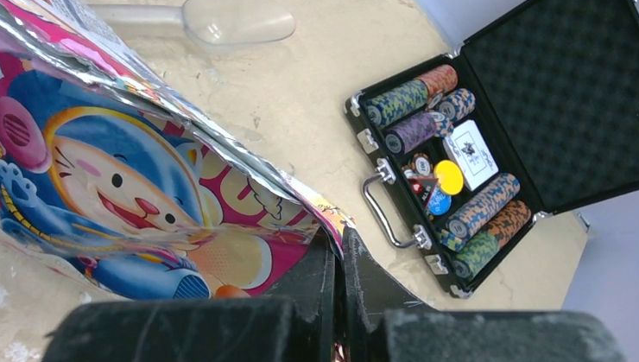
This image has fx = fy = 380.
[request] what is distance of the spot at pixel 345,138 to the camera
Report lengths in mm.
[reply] Depth: 486 millimetres.
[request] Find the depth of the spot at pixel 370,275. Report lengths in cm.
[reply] 9.5 centimetres or so.
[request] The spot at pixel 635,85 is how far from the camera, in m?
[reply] Maybe 0.454 metres.
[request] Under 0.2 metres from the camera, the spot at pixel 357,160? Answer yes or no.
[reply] No
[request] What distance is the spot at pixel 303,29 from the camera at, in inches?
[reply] 19.5 inches or so.
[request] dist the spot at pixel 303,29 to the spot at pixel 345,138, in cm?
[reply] It's about 15.4 centimetres.
